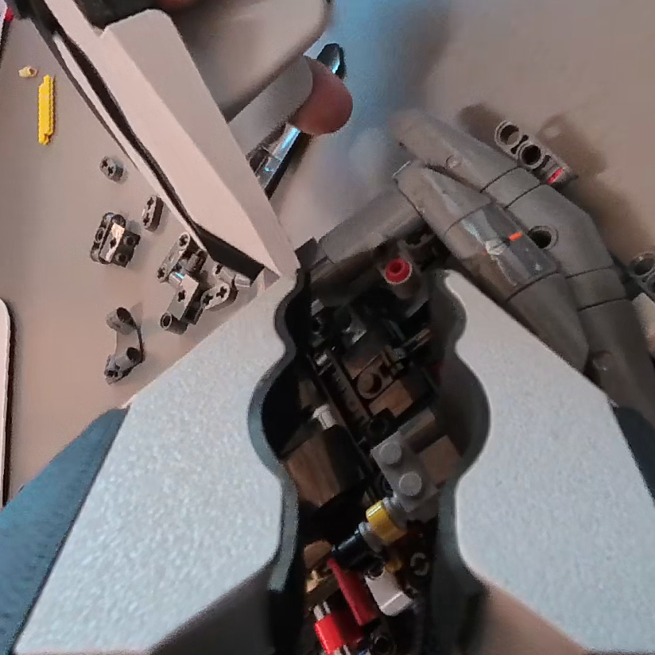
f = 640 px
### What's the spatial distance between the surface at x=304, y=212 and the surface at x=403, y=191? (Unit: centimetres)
8.2

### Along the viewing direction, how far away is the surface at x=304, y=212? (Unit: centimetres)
23.2

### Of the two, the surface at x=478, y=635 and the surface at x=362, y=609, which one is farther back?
surface at x=362, y=609

